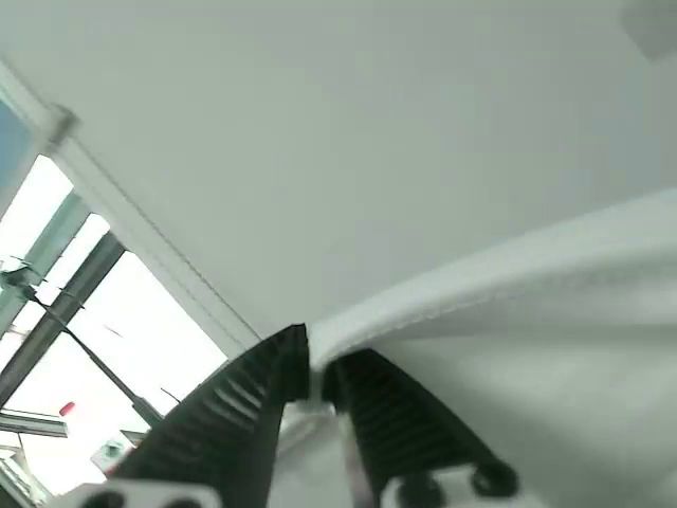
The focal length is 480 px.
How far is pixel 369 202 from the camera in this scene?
45.3 cm

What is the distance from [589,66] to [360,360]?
0.391 metres

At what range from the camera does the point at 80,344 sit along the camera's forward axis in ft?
7.921

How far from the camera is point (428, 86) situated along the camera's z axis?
43.3cm

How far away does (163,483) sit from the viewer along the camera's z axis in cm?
7.8

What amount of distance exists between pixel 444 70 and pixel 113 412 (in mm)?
2505

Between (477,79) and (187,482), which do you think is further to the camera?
(477,79)

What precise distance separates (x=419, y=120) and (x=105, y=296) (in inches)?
90.43

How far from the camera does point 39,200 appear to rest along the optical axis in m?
2.270

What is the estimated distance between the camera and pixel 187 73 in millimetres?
489

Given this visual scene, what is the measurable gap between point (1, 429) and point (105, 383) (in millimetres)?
710

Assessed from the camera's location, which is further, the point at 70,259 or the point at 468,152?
the point at 70,259

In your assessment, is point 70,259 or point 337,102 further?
point 70,259

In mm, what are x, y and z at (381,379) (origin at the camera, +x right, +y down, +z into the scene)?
(10, 28, 108)

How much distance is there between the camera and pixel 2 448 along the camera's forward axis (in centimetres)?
254.4

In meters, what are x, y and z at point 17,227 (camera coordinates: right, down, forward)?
(-1.537, -0.137, 2.304)

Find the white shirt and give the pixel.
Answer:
(528, 319)

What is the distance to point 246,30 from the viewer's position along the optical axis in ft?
1.543
